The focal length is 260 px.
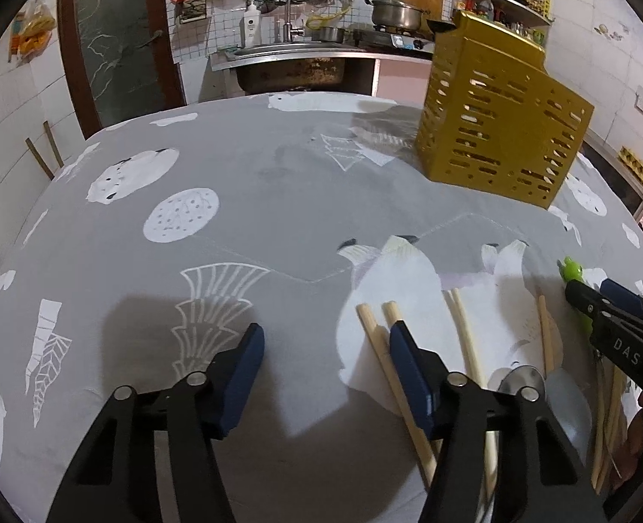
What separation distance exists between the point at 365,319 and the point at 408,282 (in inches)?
1.41

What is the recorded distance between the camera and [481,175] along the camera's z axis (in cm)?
19.7

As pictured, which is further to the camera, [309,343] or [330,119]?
[330,119]

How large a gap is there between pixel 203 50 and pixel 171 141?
121.9cm

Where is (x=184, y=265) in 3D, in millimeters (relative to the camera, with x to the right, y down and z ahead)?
(-84, 2, 148)

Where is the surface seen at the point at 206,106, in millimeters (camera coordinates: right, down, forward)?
(-173, -232, 323)

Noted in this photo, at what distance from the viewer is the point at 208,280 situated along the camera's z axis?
14.2 centimetres

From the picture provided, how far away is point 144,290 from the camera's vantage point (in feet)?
0.445

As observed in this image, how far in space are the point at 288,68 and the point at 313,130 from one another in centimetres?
79.3

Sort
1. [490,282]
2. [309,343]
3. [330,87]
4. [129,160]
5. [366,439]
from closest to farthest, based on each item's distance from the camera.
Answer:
[366,439] < [309,343] < [490,282] < [129,160] < [330,87]

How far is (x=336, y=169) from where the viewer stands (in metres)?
0.210

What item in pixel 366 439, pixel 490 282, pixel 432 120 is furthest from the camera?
pixel 432 120

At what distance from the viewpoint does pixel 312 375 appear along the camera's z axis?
0.370 ft

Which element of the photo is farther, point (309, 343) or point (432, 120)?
point (432, 120)

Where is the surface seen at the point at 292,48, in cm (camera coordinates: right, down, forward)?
(-11.8, -83.4, 78.7)

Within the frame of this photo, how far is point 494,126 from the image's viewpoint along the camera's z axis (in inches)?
6.26

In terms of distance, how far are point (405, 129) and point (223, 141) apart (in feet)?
0.665

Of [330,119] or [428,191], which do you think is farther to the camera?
[330,119]

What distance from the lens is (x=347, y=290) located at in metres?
0.142

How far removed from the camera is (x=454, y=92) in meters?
0.148

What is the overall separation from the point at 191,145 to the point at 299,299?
0.221 meters

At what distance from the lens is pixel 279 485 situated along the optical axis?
3.14 inches

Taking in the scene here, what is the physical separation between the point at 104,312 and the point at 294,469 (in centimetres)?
14.2
